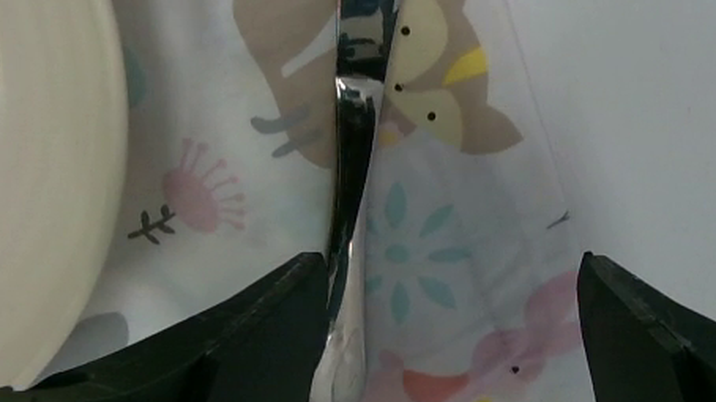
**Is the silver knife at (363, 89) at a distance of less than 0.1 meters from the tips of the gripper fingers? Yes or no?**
Yes

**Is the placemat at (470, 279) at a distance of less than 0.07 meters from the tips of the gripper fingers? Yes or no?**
Yes

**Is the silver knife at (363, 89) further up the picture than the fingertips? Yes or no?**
Yes

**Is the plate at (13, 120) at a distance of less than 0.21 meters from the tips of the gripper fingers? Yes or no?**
Yes

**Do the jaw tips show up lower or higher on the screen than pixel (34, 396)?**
Higher

